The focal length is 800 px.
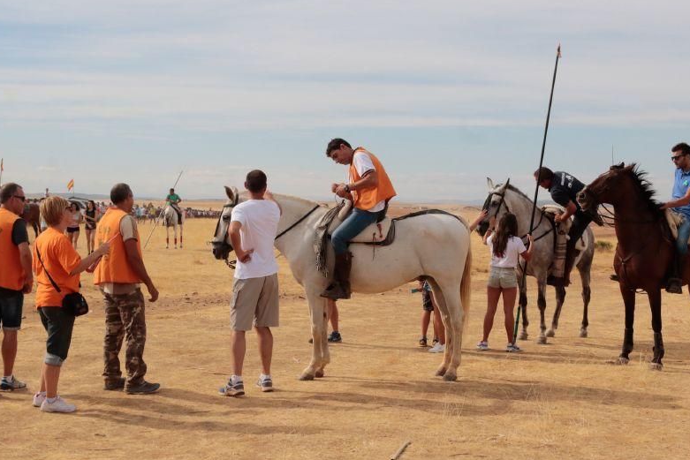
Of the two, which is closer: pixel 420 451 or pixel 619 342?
pixel 420 451

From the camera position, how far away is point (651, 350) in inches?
490

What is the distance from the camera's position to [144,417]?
7.78 m

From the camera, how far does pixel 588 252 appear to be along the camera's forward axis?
48.8 ft

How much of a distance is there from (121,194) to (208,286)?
1300 cm

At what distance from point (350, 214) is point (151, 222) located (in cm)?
5692

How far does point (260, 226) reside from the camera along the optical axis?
8.51 metres

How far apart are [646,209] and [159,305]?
1050cm

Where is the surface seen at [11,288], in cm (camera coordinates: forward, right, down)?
(824, -342, 60)

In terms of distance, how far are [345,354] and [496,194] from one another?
3.46 meters

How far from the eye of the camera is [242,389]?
8.59m

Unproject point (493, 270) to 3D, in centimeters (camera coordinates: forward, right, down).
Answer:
(1191, 220, 60)

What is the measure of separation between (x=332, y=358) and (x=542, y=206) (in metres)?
4.97

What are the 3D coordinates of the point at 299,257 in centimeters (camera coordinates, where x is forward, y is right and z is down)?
(960, -54, 33)

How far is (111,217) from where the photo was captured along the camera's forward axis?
8.30m

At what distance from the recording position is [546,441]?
6992mm

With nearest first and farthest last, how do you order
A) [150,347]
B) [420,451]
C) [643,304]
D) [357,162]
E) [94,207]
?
1. [420,451]
2. [357,162]
3. [150,347]
4. [643,304]
5. [94,207]

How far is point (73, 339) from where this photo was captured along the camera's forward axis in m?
12.3

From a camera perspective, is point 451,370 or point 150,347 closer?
point 451,370

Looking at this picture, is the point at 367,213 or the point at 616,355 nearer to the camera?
the point at 367,213

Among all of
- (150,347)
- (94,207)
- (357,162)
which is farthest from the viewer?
(94,207)

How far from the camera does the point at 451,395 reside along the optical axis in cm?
889

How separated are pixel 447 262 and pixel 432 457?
356 centimetres
